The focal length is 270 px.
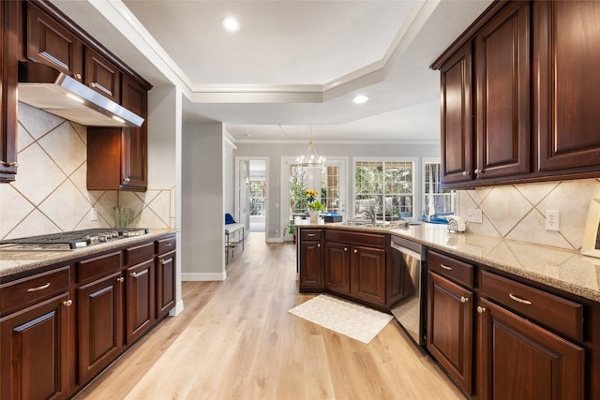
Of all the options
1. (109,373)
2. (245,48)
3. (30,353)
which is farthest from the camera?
(245,48)

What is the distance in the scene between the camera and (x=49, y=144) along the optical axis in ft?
6.88

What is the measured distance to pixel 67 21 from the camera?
1789mm

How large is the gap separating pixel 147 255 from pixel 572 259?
2826 millimetres

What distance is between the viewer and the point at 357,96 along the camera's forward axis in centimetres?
301

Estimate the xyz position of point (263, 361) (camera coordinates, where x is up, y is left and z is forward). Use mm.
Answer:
(-1227, 275, 2045)

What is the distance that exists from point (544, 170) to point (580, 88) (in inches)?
15.2

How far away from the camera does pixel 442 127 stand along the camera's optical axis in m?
2.28

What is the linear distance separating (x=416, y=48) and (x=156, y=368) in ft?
10.1

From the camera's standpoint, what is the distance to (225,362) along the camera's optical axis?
2.02 m

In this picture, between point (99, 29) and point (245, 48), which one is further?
point (245, 48)

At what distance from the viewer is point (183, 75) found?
295cm

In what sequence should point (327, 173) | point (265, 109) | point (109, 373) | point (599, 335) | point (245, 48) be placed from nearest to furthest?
point (599, 335)
point (109, 373)
point (245, 48)
point (265, 109)
point (327, 173)

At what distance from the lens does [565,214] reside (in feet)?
5.04

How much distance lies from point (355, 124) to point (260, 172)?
7.10 metres

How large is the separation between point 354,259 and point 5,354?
2.69 metres

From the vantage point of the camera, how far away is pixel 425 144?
7520mm

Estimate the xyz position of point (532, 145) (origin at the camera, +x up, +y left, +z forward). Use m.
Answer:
(0.29, -1.23, 1.42)

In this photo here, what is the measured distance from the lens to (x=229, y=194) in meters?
7.45

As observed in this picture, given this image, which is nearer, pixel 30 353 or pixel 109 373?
pixel 30 353

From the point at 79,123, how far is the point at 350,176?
20.2ft

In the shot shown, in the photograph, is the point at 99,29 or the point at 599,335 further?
the point at 99,29

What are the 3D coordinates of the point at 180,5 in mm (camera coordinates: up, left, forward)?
(1538, 943, 2121)
